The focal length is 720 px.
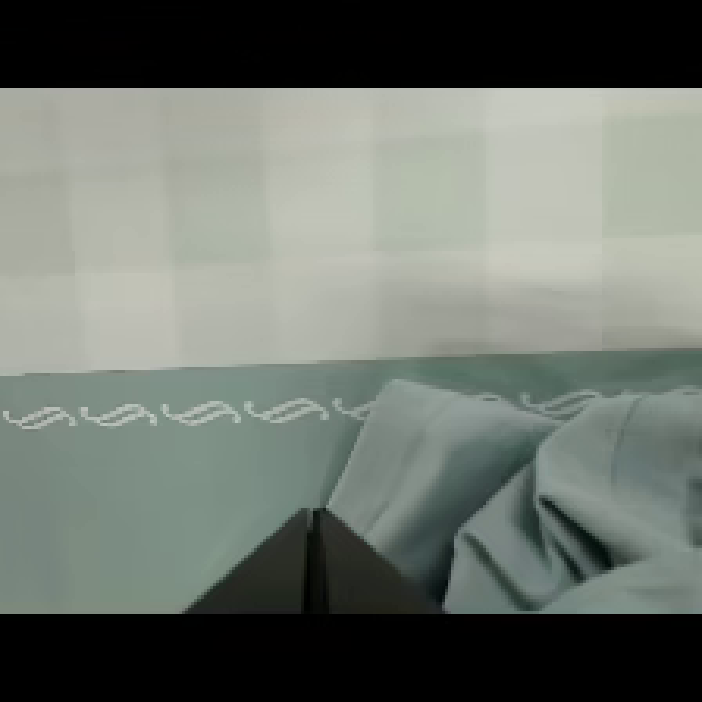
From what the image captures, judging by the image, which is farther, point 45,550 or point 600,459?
point 45,550

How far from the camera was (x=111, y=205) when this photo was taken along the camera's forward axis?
28.4 cm

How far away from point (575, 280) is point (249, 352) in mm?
125

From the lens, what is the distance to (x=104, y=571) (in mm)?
314

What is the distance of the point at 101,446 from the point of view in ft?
0.997

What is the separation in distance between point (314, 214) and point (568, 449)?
0.408ft

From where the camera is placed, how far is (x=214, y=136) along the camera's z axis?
271mm

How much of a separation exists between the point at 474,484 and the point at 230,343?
0.364 ft

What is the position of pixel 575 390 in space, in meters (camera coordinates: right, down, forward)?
(0.100, 0.000, 0.266)

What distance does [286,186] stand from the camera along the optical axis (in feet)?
0.887

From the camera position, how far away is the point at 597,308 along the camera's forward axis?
0.261 metres

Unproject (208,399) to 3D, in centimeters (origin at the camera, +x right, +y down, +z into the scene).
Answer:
(-3.9, 0.4, 29.2)

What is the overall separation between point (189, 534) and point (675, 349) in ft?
0.664

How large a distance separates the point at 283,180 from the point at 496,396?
0.115 metres

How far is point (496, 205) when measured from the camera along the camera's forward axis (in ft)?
0.854

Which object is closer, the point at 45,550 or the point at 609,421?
the point at 609,421

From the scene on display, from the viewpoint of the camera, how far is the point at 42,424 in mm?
306

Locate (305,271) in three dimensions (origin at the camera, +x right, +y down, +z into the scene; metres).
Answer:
(0.000, -0.046, 0.276)

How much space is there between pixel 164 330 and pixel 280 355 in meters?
0.048

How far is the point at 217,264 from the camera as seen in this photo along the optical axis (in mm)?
281
